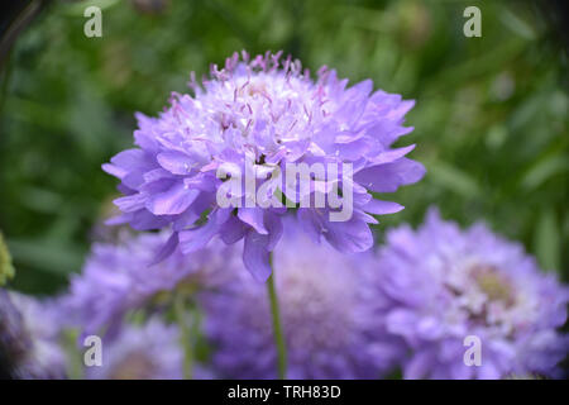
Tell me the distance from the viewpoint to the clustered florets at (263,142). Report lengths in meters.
0.17 meters.
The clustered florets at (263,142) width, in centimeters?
5 centimeters.
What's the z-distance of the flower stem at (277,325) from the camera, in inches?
7 inches.
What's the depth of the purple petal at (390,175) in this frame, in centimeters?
18 centimeters.
